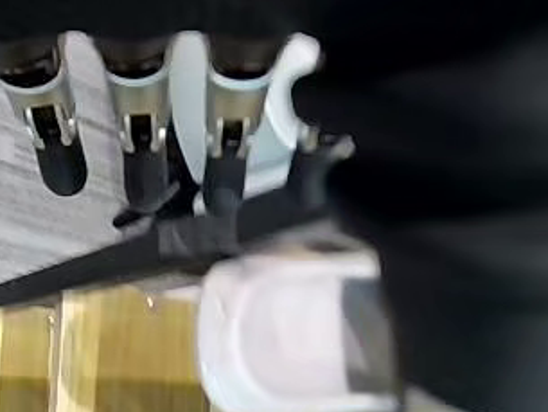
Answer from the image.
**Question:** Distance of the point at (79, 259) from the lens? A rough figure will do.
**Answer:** About 37 centimeters from the camera.

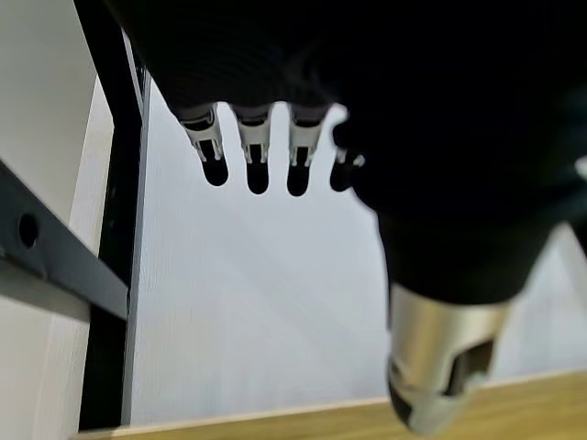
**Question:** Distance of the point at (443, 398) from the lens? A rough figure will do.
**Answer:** About 8 centimeters from the camera.

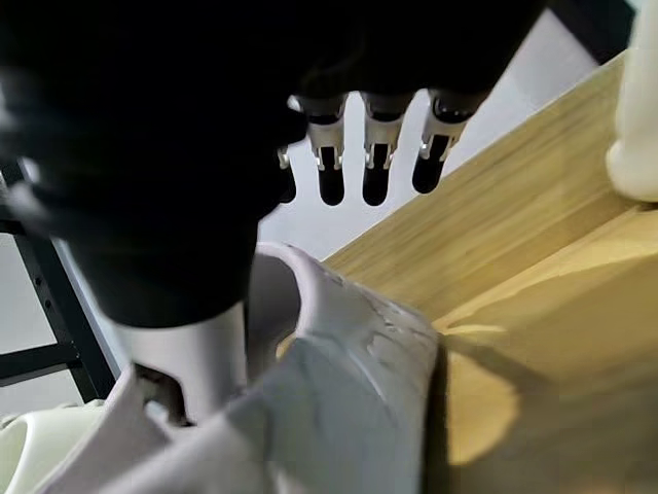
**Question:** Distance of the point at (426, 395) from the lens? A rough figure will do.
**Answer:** About 10 centimeters from the camera.

